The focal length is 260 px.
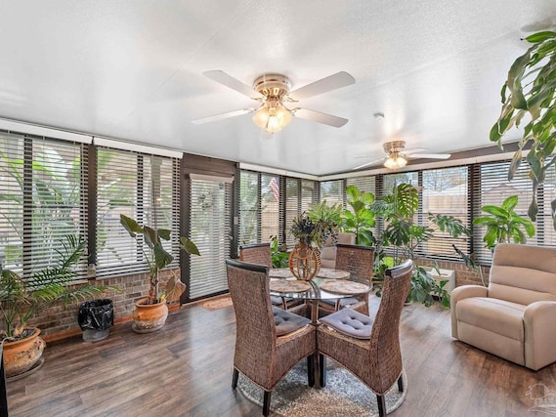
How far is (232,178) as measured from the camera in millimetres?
4812

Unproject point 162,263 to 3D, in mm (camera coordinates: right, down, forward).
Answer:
(-1415, 666, 3153)

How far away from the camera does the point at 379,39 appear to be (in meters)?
1.53

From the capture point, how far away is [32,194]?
2854 millimetres

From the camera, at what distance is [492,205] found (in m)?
4.02

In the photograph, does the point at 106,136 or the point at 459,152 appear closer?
the point at 106,136

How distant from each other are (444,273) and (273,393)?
3.51m

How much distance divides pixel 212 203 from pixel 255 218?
1.04 metres

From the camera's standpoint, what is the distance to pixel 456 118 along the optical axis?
2803 mm

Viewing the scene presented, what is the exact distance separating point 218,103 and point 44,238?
2596 millimetres

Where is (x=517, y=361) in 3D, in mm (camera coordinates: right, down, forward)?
(2232, 1434, 2555)

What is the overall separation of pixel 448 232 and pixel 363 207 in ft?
4.48

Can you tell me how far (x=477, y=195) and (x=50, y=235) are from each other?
6016 millimetres

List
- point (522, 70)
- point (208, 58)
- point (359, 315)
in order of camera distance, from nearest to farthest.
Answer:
point (522, 70) → point (208, 58) → point (359, 315)

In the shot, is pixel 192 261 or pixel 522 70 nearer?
pixel 522 70

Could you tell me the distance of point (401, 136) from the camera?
338 centimetres

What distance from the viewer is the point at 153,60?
1.67m

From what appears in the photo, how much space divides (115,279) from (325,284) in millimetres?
2812

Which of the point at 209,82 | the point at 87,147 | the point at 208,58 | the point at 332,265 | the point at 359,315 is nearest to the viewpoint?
the point at 208,58

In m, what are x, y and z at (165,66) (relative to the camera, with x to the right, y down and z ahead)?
(-0.77, -0.96, 1.75)

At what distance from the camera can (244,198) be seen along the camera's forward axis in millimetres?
5098

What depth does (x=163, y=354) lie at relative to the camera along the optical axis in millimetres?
2684

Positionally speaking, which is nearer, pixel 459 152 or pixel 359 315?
pixel 359 315
